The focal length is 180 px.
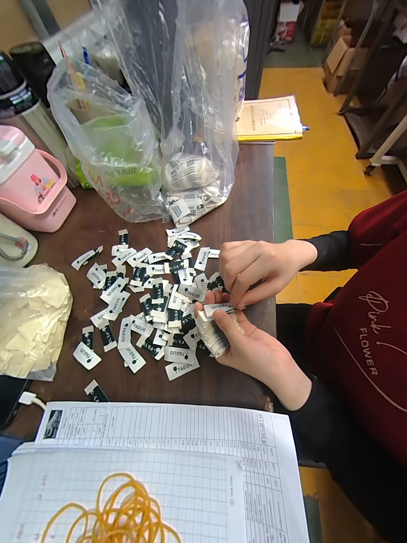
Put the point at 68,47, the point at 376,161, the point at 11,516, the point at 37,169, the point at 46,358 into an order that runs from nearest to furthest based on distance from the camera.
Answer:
the point at 11,516, the point at 46,358, the point at 37,169, the point at 68,47, the point at 376,161

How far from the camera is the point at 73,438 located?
210 millimetres

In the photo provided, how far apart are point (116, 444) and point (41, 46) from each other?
67.9cm

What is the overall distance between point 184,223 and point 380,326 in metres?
0.344

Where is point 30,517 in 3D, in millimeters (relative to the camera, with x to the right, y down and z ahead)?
(-174, 247, 178)

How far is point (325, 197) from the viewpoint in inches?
52.55

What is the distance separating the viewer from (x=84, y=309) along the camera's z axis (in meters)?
0.306

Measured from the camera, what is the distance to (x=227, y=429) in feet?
0.703

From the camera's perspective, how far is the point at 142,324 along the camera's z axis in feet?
0.945

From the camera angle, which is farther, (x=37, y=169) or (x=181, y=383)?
(x=37, y=169)

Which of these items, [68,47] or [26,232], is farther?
[68,47]

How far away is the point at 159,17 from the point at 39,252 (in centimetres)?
45.4

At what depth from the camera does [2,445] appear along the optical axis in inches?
8.55

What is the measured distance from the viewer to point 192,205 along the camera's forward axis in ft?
1.177

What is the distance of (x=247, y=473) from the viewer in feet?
0.631

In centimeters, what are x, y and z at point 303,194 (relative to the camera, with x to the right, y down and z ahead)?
(76.0, -58.9, 135.1)

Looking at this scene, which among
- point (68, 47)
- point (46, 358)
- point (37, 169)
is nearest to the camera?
point (46, 358)

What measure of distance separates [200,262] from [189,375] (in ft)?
0.606

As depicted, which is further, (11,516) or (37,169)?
(37,169)

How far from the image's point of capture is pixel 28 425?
24.0cm

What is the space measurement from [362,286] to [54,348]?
0.466 meters

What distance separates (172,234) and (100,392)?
285 mm

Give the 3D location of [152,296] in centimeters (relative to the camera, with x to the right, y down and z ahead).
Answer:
(-8.8, 4.4, 30.8)
